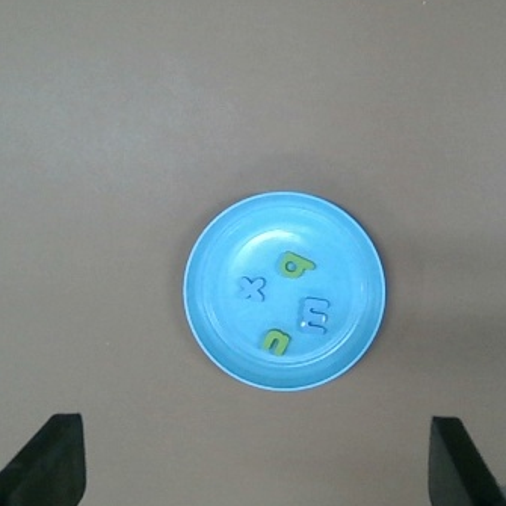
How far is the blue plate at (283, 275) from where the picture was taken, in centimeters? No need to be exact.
It's 60 cm away.

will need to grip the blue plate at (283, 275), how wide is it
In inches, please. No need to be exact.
I'd put it at 8 in.

